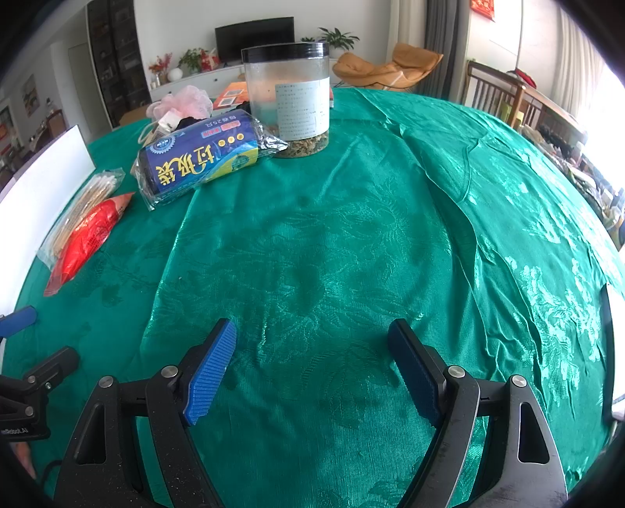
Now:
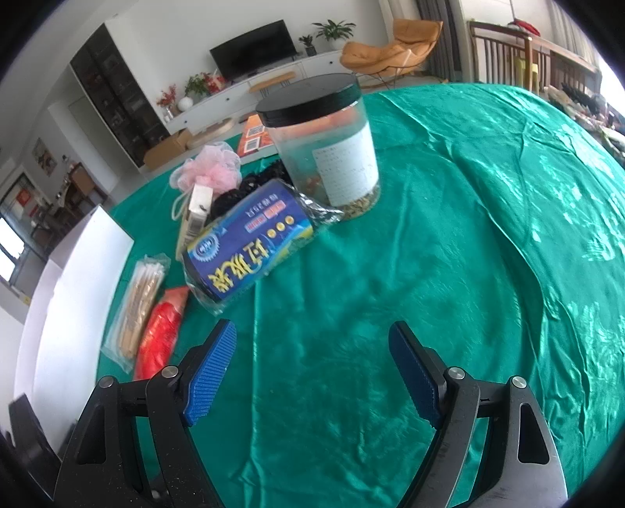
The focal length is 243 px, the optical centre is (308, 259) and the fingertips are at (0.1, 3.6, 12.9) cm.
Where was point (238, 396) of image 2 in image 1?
[146, 283]
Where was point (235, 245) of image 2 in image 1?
[188, 145]
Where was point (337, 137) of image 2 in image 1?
[299, 79]
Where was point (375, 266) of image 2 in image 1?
[306, 188]
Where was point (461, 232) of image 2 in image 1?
[396, 180]
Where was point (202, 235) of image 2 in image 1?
[162, 137]
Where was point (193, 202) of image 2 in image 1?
[163, 120]
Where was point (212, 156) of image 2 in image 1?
[190, 94]
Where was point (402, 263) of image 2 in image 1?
[333, 189]
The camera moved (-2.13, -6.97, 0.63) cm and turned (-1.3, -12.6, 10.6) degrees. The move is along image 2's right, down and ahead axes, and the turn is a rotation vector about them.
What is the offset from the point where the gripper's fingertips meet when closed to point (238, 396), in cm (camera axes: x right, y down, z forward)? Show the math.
In image 1: (146, 283)
Lens distortion: too large to triangulate
Depth ≈ 15.1 cm
Right of the camera ≈ -5.2 cm
Down from the camera ≈ 10.0 cm
Offset = (right, down, depth) - fingertips = (-5.2, 10.0, 15.1) - (0.1, 3.6, 12.9) = (-5.3, 6.4, 2.2) cm
Is that point where the fingertips would close? no
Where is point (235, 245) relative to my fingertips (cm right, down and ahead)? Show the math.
In image 1: (188, 145)
Lens distortion: too large to triangulate
Depth ≈ 17.4 cm
Right of the camera ≈ -5.4 cm
Down from the camera ≈ -1.0 cm
Offset = (right, down, depth) - fingertips = (-5.4, -1.0, 17.4) - (0.1, 3.6, 12.9) = (-5.5, -4.6, 4.5) cm
Is that point where the fingertips would close? no
